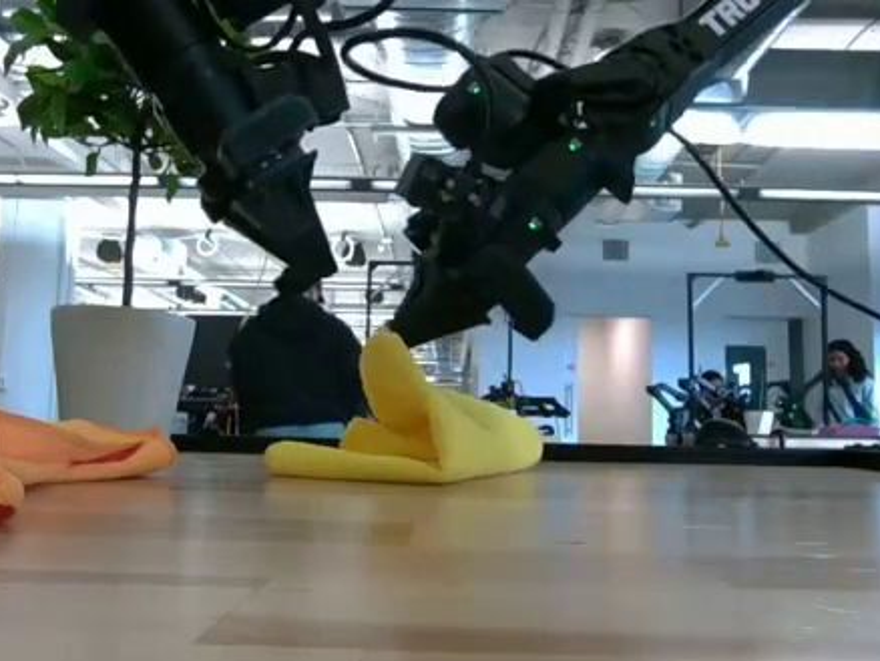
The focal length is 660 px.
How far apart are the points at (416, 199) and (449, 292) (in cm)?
7.1
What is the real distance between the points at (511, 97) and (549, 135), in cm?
4.0
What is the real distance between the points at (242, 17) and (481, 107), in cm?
17.0
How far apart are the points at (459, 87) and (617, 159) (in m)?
0.128
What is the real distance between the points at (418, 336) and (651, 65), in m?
0.241
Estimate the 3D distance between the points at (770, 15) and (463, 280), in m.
0.279
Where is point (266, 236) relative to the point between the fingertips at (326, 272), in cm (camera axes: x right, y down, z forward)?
-4.2, -2.5, 0.3
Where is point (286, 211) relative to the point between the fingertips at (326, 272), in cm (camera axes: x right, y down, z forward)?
-1.8, -3.2, -4.1
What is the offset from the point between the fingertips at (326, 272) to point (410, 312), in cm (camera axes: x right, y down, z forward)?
5.7, 2.6, 1.9
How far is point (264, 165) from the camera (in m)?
0.387
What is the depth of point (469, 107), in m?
0.481
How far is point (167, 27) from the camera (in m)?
0.381
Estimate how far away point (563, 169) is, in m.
0.455
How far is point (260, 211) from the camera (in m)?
0.398
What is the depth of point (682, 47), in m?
0.445
